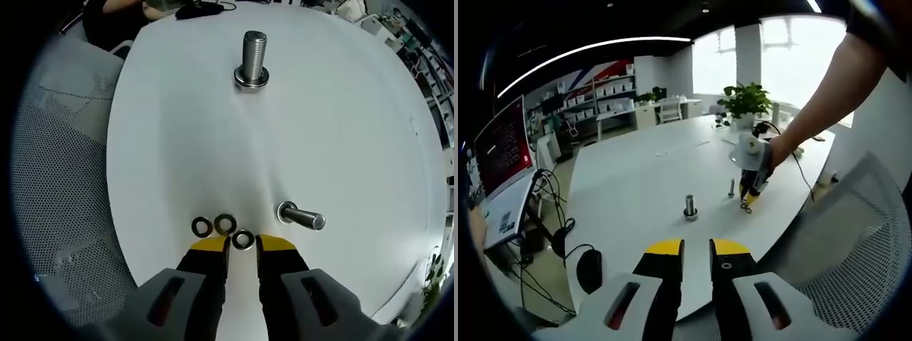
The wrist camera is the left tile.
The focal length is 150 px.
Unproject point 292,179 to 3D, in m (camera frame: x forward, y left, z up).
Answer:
(0.133, -0.056, -0.010)

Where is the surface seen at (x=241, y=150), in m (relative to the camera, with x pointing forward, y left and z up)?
(0.139, -0.008, 0.017)

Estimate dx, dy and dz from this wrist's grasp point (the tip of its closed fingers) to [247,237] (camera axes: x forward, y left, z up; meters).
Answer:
(-0.003, -0.002, -0.006)

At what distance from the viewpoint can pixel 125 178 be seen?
139 millimetres

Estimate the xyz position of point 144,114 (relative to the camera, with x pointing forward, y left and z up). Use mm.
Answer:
(151, 108, 67)

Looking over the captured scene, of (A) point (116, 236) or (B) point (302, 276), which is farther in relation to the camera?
(A) point (116, 236)

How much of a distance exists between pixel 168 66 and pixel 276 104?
16.3cm

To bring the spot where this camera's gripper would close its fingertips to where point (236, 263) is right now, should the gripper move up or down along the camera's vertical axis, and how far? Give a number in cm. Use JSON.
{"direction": "down", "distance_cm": 3.5}

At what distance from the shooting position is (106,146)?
0.15 m

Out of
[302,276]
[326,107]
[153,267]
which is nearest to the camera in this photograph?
[302,276]

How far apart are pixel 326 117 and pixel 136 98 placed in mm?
245

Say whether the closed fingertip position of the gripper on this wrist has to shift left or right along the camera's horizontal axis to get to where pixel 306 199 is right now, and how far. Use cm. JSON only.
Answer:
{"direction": "right", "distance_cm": 6.0}

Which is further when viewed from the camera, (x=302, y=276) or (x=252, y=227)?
(x=252, y=227)

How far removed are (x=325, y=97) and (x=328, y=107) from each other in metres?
0.01

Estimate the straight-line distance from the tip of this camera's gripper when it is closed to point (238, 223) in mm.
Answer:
9

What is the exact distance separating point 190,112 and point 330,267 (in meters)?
0.23

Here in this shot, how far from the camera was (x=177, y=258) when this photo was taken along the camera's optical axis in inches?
4.90

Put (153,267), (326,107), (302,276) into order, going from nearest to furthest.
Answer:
1. (302,276)
2. (153,267)
3. (326,107)

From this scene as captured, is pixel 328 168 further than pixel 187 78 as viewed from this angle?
No

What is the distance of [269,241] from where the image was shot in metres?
0.09

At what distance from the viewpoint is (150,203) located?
0.13m

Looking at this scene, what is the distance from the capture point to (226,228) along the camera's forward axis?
127 millimetres

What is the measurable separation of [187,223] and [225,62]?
19.5cm

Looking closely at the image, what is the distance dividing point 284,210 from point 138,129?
17.9 centimetres

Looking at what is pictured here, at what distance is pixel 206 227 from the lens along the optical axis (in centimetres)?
12.9

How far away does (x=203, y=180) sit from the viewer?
0.14m

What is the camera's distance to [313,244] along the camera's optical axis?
0.397ft
